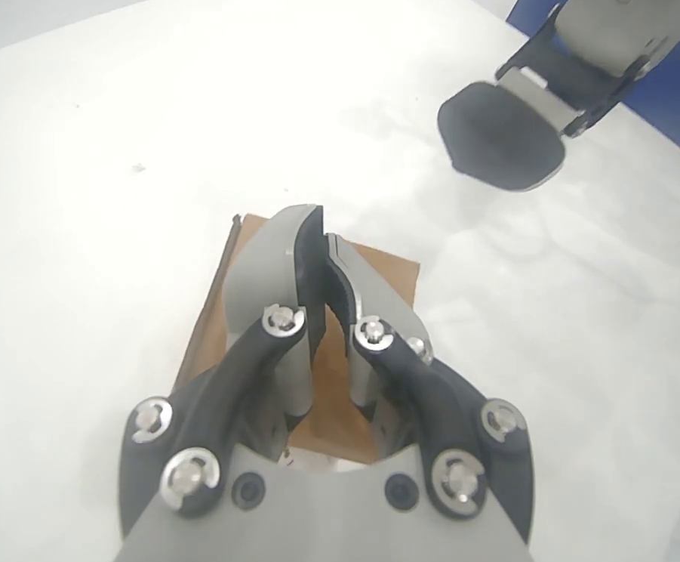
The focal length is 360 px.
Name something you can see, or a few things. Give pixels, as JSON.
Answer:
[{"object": "carton", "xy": [397, 285]}]

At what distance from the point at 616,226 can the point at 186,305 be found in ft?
1.178

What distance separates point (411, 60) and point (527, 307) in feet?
0.890

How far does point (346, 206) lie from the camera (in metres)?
0.266

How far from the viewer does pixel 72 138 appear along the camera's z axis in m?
0.242

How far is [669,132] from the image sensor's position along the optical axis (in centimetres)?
47.9

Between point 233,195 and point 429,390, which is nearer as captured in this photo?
point 429,390

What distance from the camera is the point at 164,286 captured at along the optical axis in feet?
0.710

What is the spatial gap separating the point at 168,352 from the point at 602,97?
0.806 feet

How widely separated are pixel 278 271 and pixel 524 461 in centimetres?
6.8

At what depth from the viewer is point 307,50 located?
0.329 m

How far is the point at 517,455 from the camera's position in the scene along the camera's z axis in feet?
0.238

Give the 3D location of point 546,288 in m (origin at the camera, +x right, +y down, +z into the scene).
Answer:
(0.155, 0.006, 0.275)

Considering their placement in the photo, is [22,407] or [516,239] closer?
[22,407]

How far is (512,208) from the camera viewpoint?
11.83 inches

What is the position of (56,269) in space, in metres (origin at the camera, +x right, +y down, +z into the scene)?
(-0.170, -0.006, 0.207)

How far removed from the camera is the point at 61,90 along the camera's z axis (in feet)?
0.842

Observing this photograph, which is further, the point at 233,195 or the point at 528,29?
the point at 528,29
